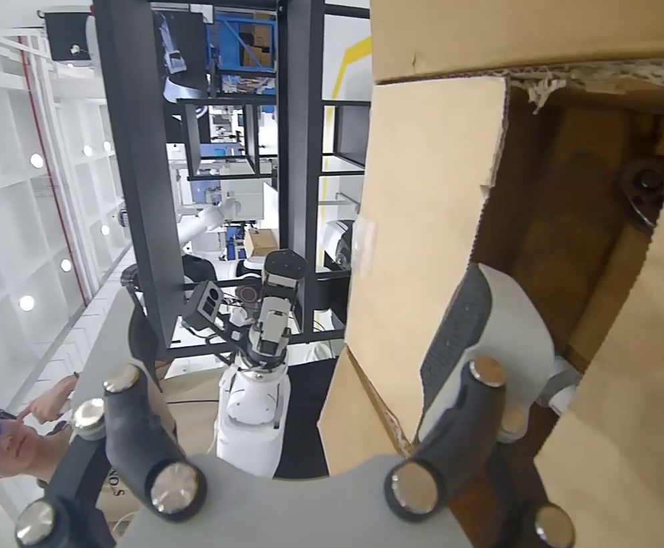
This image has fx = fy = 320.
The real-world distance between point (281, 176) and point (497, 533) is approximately 0.830 m.
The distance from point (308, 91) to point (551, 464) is 0.591 m.
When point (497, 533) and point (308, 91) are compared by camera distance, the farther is point (308, 91).
